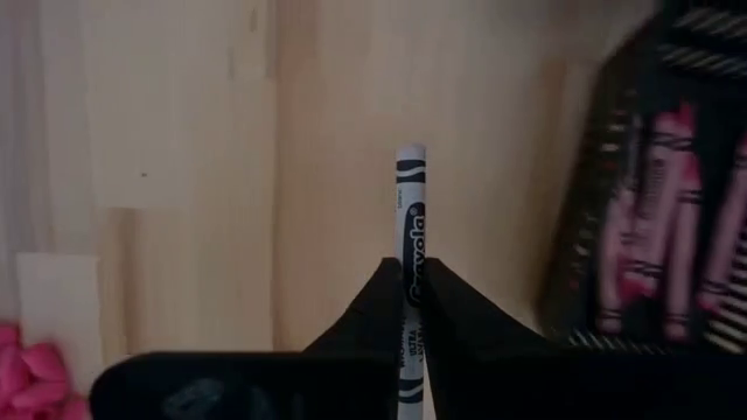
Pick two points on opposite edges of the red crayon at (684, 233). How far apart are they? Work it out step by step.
True size ≈ 9.4 cm
Endpoints: (674, 340), (693, 154)
Size in the image = √((693 - 674)² + (340 - 154)²) = 187 px
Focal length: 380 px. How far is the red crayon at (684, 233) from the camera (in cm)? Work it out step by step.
Distance from the camera = focal length · true size / size in the image = 380 · 9.4 / 187 = 19.1 cm
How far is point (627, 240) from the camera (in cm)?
18.2
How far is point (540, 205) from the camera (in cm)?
19.0
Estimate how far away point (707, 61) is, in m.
0.162
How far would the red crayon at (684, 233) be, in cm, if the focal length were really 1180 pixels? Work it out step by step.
Distance from the camera = focal length · true size / size in the image = 1180 · 9.4 / 187 = 59.3 cm
